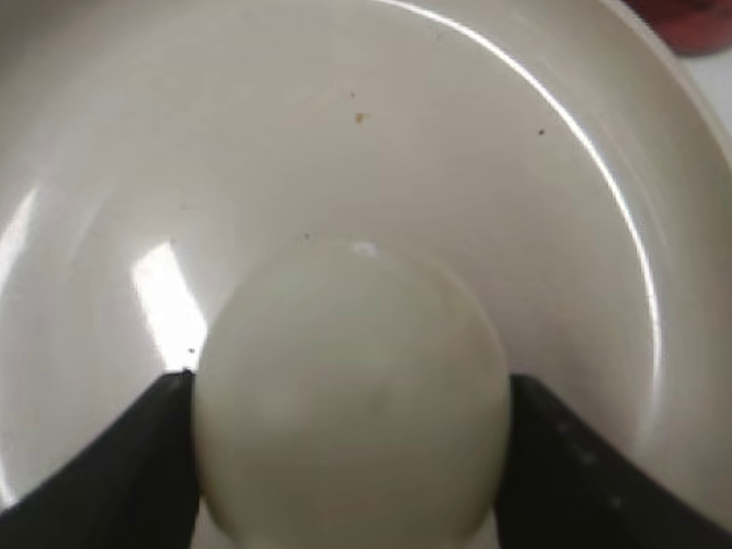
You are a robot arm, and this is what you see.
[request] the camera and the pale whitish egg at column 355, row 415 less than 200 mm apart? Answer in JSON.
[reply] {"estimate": true}
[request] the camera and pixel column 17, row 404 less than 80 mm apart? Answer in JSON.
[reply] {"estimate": false}
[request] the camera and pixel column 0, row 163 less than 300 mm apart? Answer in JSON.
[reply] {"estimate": true}
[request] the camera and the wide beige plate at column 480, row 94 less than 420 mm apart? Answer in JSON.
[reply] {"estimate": true}
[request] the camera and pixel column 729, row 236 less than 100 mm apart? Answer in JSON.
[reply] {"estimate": false}
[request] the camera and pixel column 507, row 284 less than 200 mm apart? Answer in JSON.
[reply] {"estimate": true}
